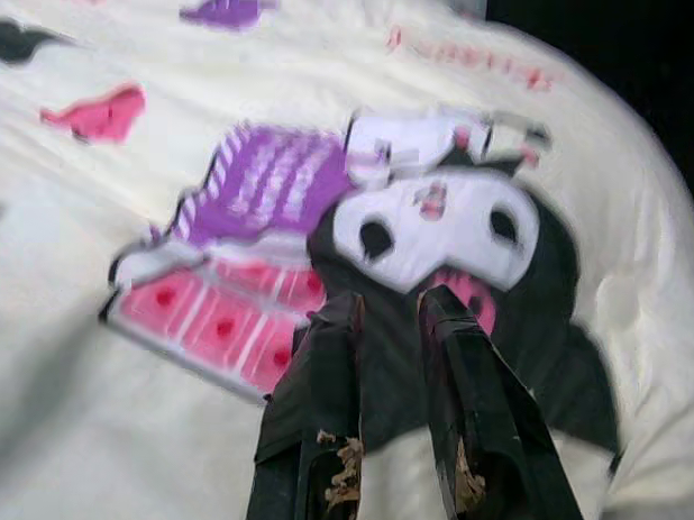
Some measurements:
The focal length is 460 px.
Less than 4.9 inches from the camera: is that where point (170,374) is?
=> nope
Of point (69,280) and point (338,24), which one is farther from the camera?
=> point (338,24)
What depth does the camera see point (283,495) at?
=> 2.4 inches
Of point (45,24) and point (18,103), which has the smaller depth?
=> point (18,103)
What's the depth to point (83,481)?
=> 6.7 inches
